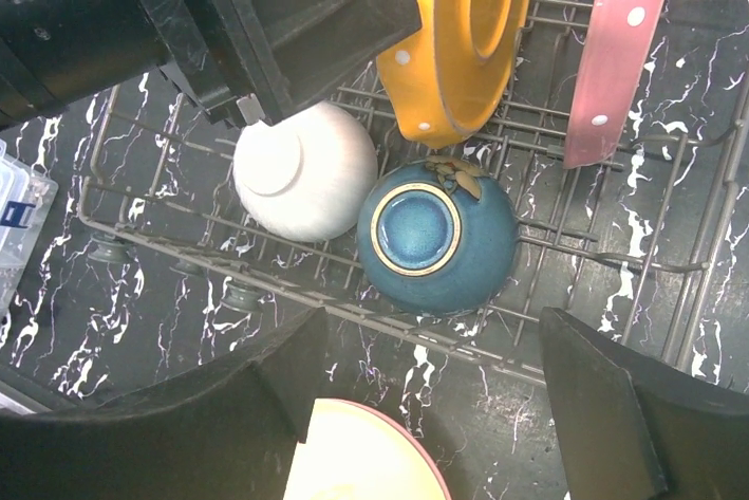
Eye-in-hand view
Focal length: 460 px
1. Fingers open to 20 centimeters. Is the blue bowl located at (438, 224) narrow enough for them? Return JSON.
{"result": true}
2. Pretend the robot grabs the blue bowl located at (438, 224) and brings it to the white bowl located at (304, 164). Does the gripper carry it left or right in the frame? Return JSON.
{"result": "left"}
